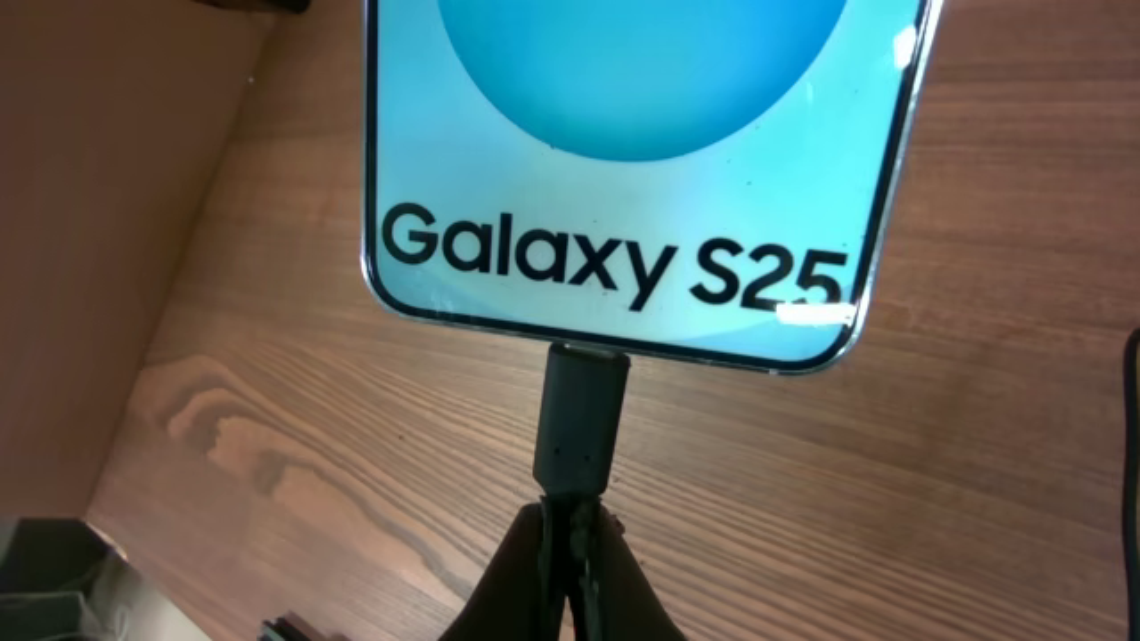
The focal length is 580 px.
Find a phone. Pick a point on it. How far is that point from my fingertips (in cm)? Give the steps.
Where the fingertips would meet: at (563, 530), depth ≈ 9.5 cm
Phone: at (635, 150), depth ≈ 7.0 cm
Ahead = object depth − fingertip depth = 7.0 − 9.5 = -2.5 cm
Right of the fingertips ≈ 0.9 cm
Down from the fingertips ≈ -5.5 cm
Straight-line distance = √(ahead² + right² + down²) = √((-2.5)² + 0.9² + (-5.5)²) = 6.1 cm
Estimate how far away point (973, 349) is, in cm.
31.2
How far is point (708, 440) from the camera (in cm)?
36.7
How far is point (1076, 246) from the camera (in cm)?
30.2
